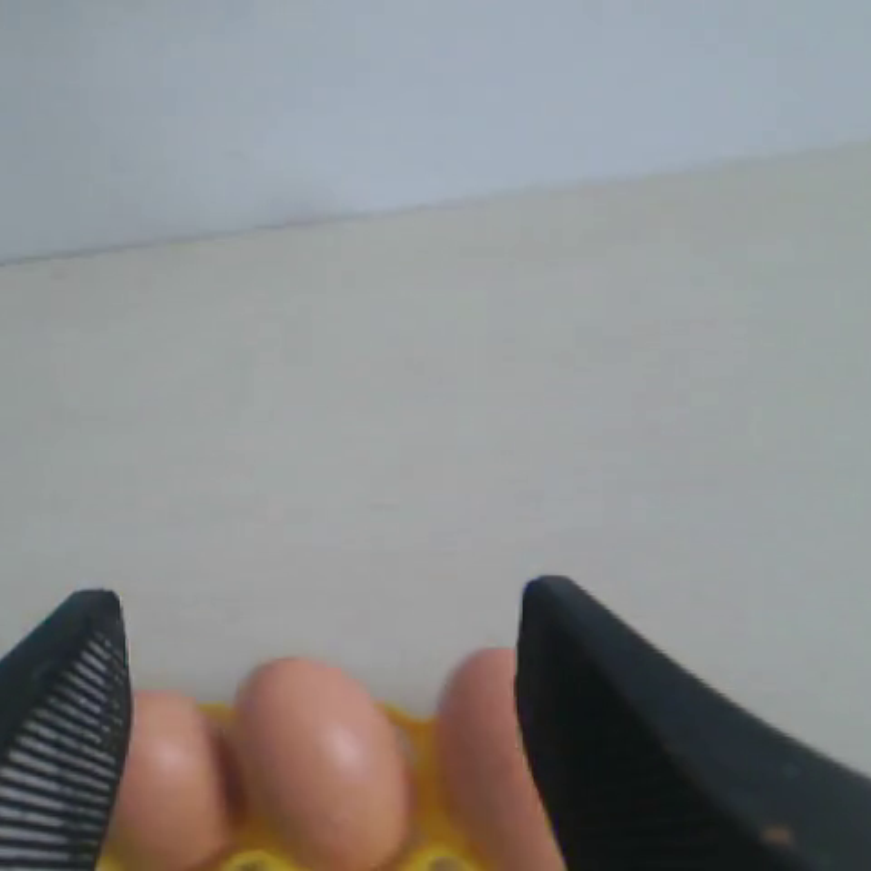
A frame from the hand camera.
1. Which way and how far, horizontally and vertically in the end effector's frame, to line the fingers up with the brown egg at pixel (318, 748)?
0.001 meters right; 0.080 meters down
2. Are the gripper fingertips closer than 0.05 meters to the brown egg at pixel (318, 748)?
No
